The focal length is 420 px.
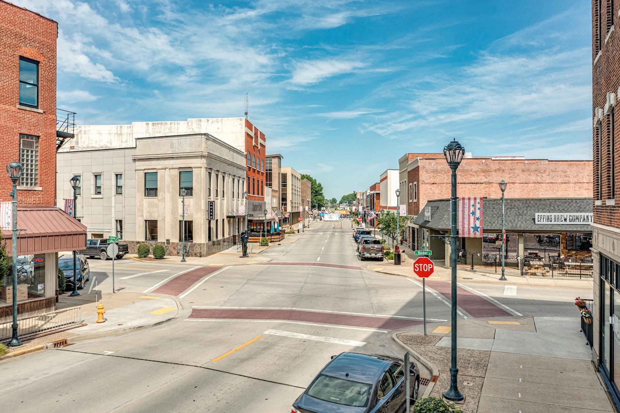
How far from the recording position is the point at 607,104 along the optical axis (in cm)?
1105

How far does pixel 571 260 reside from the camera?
32.0m

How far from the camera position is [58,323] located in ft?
56.4

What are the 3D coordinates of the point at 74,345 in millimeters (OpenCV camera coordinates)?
(-8609, 5065, 15289)

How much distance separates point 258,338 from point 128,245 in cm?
3237

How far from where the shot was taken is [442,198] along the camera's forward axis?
155 feet

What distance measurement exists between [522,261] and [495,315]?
1392 centimetres

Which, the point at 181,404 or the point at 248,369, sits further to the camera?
the point at 248,369

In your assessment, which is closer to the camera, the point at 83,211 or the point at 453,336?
the point at 453,336

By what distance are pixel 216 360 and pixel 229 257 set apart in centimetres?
2877

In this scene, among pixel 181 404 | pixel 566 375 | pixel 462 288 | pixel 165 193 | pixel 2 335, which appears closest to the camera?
pixel 181 404

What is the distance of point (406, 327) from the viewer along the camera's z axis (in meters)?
17.6

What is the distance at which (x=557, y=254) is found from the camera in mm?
33188

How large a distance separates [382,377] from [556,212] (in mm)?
30211

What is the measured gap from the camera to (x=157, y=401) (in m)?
10.0

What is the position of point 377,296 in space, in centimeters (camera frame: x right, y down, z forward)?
(388, 513, 2386)

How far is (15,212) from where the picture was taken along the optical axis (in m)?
14.6

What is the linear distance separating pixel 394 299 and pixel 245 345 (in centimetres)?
1090

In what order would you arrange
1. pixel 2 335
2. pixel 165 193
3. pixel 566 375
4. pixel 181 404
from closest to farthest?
pixel 181 404
pixel 566 375
pixel 2 335
pixel 165 193

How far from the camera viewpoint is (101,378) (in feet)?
38.1

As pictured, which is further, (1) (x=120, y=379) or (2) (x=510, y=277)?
(2) (x=510, y=277)

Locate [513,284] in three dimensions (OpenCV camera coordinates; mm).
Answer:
(13712, 5227, 28188)

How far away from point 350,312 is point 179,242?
26.4 meters
